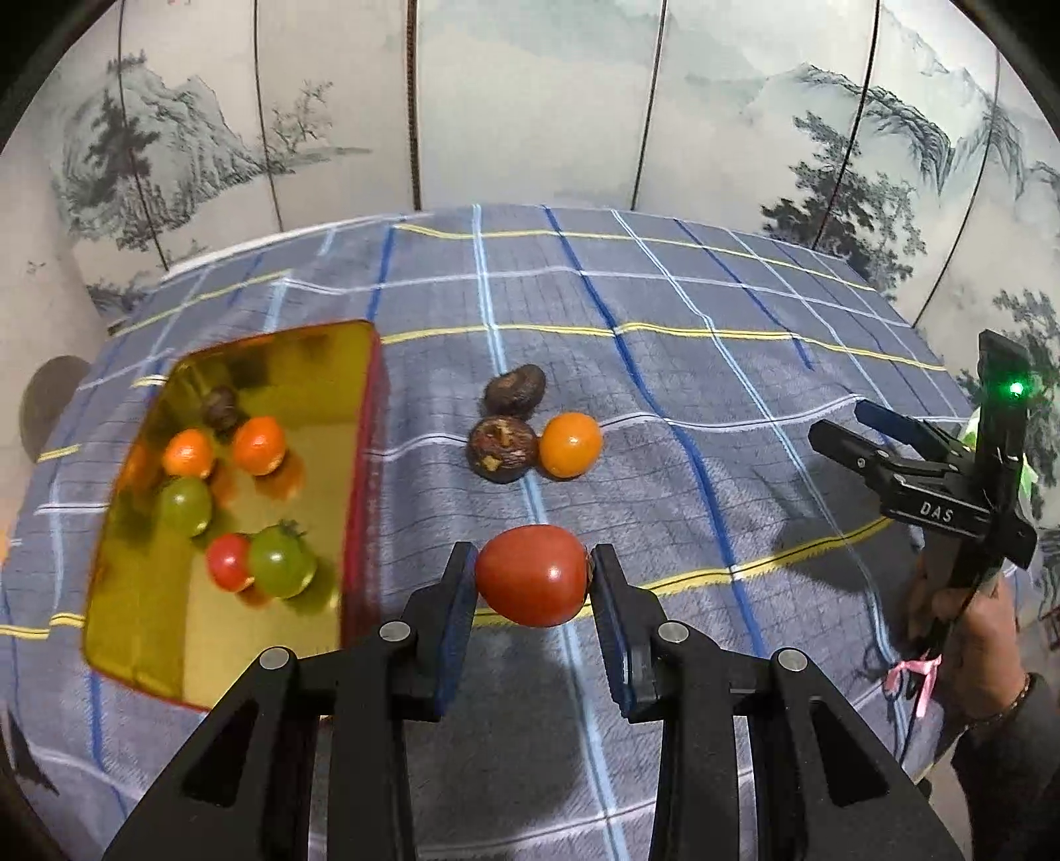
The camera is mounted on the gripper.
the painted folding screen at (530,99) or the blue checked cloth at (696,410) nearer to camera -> the blue checked cloth
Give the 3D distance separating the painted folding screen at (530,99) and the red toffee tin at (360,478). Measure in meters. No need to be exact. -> 0.83 meters
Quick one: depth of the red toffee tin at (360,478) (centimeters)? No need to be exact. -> 18 centimeters
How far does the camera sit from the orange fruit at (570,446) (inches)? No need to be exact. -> 9 inches
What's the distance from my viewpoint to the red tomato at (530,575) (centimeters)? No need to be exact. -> 10 centimeters
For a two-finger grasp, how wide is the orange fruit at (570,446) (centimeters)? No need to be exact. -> 4 centimeters
